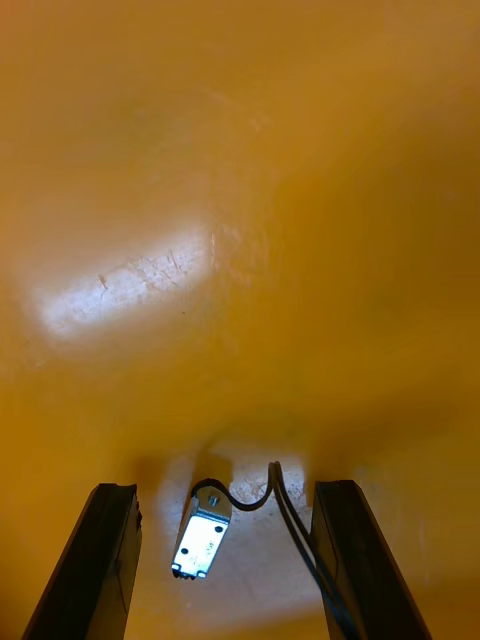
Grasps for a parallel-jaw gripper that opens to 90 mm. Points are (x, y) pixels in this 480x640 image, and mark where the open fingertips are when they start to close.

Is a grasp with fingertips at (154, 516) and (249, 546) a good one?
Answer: Yes

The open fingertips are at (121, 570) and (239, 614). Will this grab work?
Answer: No

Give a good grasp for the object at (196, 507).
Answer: [[146, 503], [260, 545]]

